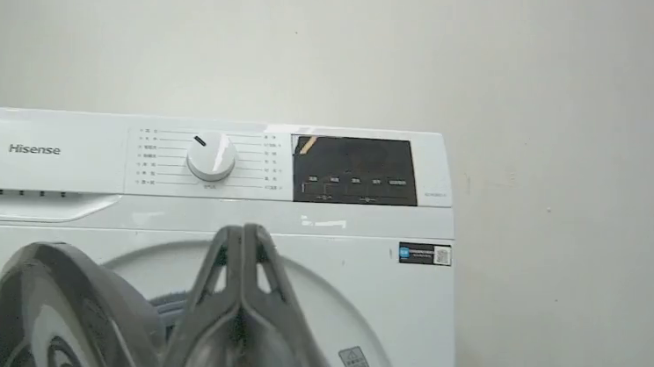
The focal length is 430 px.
I need to know if point <184, 245> is closer than 0.37 m to the camera.
No
From where this photo was taken, how far away is the white washing machine seen at <45, 172>? Answer in m. Round it. Tell me briefly.
Close to 0.44 m.
Say the depth of point <605, 83>. Answer in m. Round it. Tell me briefly.
Its depth is about 1.29 m.
How much is the distance from point <184, 245> to the white washing machine seen at <45, 172>? Answer in m. Round it. Tell me briefly.
Straight line: 0.18 m.
Which sits in front relative to the camera, point <567, 59> or point <362, 272>? Tell me briefly.
That would be point <362, 272>.
Tell me the distance between the camera and point <483, 191>. Answer in m. Round it. Tell me briefly.
It's about 1.17 m away.
Point <483, 191> is how far from point <362, 272>? Answer in m. Round it. Tell me briefly.
Close to 0.75 m.
